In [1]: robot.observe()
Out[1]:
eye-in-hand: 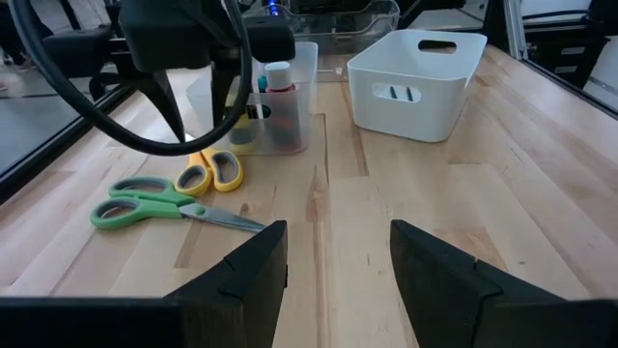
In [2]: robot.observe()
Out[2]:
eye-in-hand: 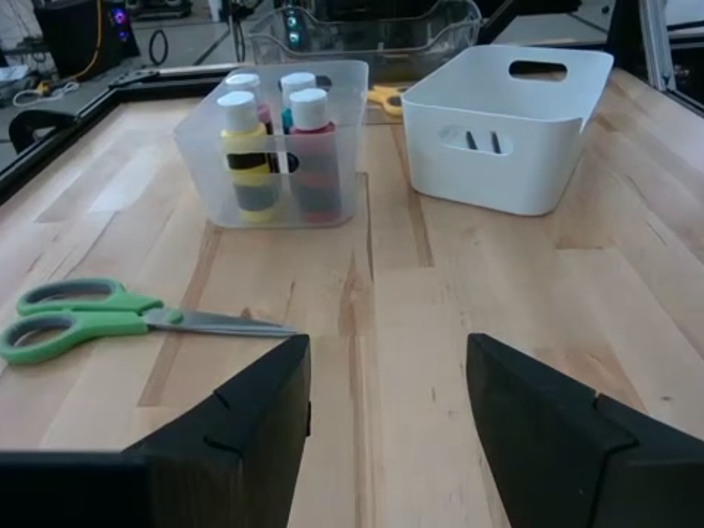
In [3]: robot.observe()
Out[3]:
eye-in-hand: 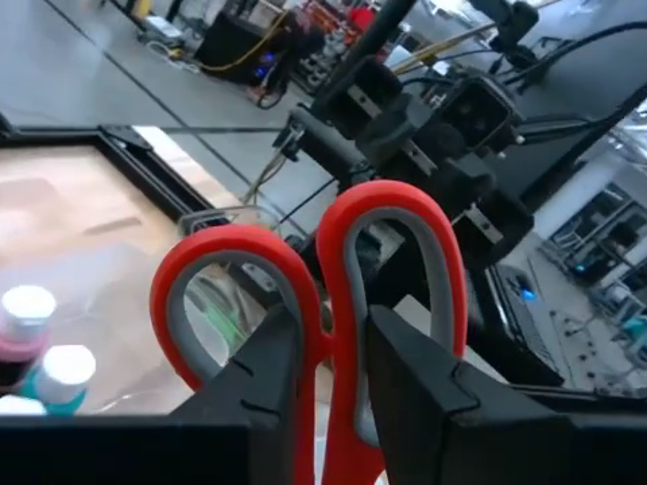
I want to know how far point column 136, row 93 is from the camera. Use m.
2.998
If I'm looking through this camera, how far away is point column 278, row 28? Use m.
4.841
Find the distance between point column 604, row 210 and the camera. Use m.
5.007
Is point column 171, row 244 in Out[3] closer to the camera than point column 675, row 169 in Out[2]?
No.
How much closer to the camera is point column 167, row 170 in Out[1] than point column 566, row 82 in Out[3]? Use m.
0.425
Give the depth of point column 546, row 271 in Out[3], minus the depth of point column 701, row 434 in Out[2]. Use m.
5.040
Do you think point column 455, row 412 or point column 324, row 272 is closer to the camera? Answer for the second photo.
point column 455, row 412
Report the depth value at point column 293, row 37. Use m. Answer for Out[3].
4.950
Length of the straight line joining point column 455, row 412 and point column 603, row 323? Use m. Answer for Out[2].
0.112
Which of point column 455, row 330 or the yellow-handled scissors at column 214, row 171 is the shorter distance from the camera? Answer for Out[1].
point column 455, row 330
